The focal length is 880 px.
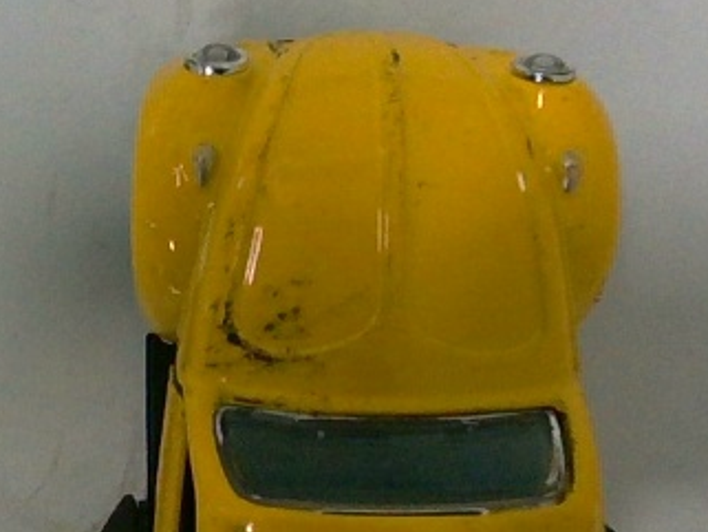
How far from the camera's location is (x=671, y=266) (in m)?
0.12

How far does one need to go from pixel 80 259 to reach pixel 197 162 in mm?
27

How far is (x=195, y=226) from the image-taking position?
7.9 cm

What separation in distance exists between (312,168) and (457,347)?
0.02m

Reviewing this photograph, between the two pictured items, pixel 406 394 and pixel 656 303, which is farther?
pixel 656 303

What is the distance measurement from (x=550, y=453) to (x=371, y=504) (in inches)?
0.67

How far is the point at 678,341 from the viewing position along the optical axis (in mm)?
117

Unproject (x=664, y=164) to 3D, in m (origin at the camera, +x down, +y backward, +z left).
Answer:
(-0.012, -0.116, -0.038)

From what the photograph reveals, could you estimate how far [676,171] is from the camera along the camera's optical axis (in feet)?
0.38

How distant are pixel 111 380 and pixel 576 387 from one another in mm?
51

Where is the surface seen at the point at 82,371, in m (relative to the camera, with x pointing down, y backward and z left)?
(0.012, -0.099, 0.032)

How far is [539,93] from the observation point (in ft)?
0.28

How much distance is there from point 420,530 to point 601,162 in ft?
0.13

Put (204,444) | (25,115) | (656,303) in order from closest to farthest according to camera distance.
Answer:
1. (204,444)
2. (25,115)
3. (656,303)

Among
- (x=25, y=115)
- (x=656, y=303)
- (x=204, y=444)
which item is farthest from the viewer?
(x=656, y=303)

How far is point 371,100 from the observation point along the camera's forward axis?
0.08 meters

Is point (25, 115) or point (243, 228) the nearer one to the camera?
point (243, 228)

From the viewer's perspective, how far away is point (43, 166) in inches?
3.81

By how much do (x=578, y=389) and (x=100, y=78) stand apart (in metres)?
0.06

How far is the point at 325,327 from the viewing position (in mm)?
75

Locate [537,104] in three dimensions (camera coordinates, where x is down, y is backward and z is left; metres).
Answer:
(-0.015, -0.086, -0.017)

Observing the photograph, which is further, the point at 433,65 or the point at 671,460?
the point at 671,460

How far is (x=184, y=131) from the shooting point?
79 millimetres
